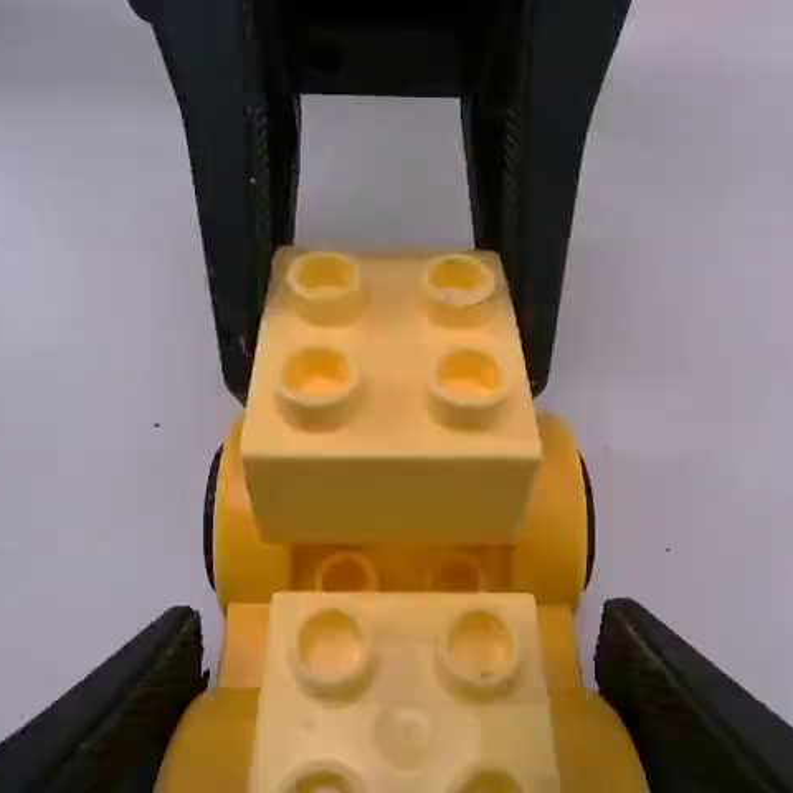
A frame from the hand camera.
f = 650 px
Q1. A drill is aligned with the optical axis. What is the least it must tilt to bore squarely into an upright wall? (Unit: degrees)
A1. 50 degrees

